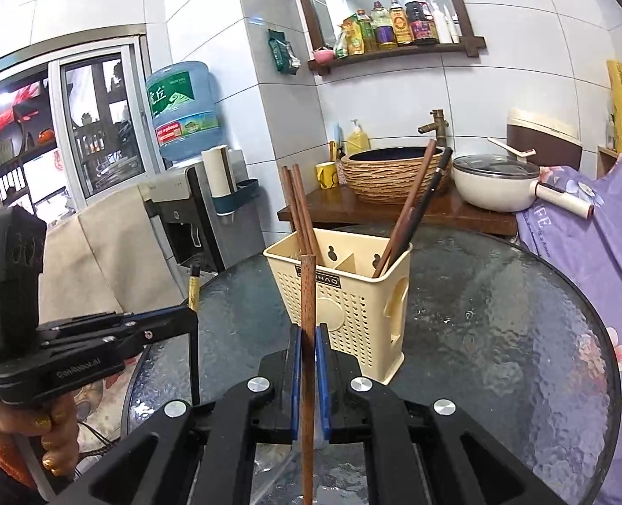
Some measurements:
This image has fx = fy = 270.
* **sensor-to-point at (167, 324) distance:** 0.15 m
* **point-to-point distance the point at (167, 324)–the point at (258, 48):** 1.04 m
* **3D dist the point at (126, 371) to the point at (152, 247):** 0.69 m
* **the point at (258, 167) distance from the point at (458, 363):** 0.95 m
* **distance from camera to the point at (301, 239):** 0.32 m
* **more remote of the point at (458, 363) and the point at (258, 167):** the point at (258, 167)
* **viewer distance to the point at (258, 48):** 0.79 m
